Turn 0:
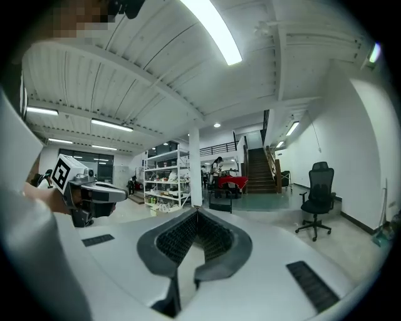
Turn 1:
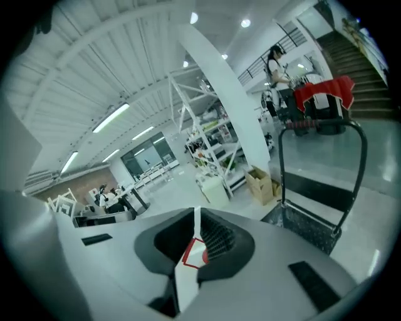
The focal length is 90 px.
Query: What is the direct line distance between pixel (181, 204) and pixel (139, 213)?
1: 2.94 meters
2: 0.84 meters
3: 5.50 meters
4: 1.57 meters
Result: 4
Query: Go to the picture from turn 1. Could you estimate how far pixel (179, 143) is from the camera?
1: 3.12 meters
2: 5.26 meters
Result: 2
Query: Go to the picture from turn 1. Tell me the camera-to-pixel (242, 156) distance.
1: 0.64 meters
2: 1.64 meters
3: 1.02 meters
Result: 2
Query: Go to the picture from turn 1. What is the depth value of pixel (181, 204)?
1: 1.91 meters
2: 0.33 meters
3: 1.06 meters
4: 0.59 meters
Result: 1
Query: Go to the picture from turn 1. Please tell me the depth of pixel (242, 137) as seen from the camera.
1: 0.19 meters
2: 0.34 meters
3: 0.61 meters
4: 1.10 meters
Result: 4
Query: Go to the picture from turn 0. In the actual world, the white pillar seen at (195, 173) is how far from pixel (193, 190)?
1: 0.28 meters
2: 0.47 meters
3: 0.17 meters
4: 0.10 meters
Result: 2
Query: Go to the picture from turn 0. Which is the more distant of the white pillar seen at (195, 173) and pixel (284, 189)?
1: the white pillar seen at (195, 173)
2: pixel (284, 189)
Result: 2
